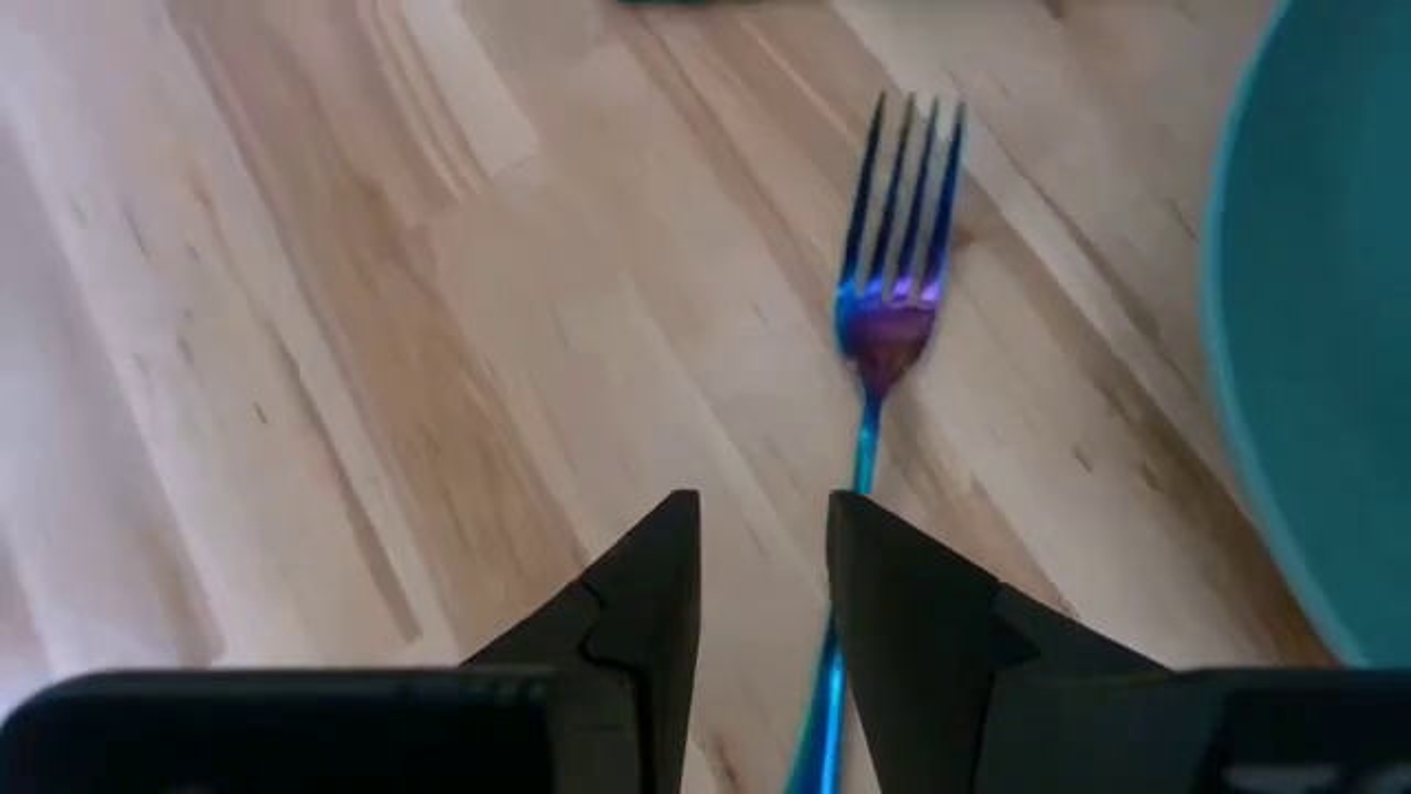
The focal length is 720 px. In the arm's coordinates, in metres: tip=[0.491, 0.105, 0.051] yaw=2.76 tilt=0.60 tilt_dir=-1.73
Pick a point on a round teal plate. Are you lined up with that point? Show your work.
Round teal plate: pixel (1310, 201)
Going straight down, the gripper lands at: (792, 543)
Error right in the image ≈ 0.117 m
Error up in the image ≈ 0.074 m
Image right, in the arm's axes = (cos(yaw), sin(yaw)) = (cos(2.76), sin(2.76)) = (-0.928, 0.372)
Image up, in the arm's axes = (-sin(yaw), cos(yaw)) = (-0.372, -0.928)
Move = error right * image right + error up * image up = 0.117 * (-0.928, 0.372) + 0.074 * (-0.372, -0.928) = (-0.136, -0.025) m
Goal = tip + move = (0.491, 0.105) + (-0.136, -0.025) = (0.355, 0.080) m
Distance to move = sqrt((-0.136)^2 + (-0.025)^2) = 0.138 m
Lined up (within 0.02 m)? 0.138 >= 0.02, so no
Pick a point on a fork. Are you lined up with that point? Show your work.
Fork: pixel (885, 312)
Going straight down, the gripper lands at: (792, 543)
Error right in the image ≈ 0.024 m
Error up in the image ≈ 0.056 m
Image right, in the arm's axes = (cos(yaw), sin(yaw)) = (cos(2.76), sin(2.76)) = (-0.928, 0.372)
Image up, in the arm's axes = (-sin(yaw), cos(yaw)) = (-0.372, -0.928)
Move = error right * image right + error up * image up = 0.024 * (-0.928, 0.372) + 0.056 * (-0.372, -0.928) = (-0.043, -0.043) m
Goal = tip + move = (0.491, 0.105) + (-0.043, -0.043) = (0.448, 0.062) m
Distance to move = sqrt((-0.043)^2 + (-0.043)^2) = 0.061 m
Lined up (within 0.02 m)? 0.061 >= 0.02, so no
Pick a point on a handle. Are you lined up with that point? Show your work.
Handle: pixel (830, 702)
Going straight down, the gripper lands at: (792, 543)
Error right in the image ≈ 0.007 m
Error up in the image ≈ -0.035 m
Image right, in the arm's axes = (cos(yaw), sin(yaw)) = (cos(2.76), sin(2.76)) = (-0.928, 0.372)
Image up, in the arm's axes = (-sin(yaw), cos(yaw)) = (-0.372, -0.928)
Move = error right * image right + error up * image up = 0.007 * (-0.928, 0.372) + (-0.035) * (-0.372, -0.928) = (0.007, 0.035) m
Goal = tip + move = (0.491, 0.105) + (0.007, 0.035) = (0.498, 0.140) m
Distance to move = sqrt(0.007^2 + 0.035^2) = 0.036 m
Lined up (within 0.02 m)? 0.036 >= 0.02, so no
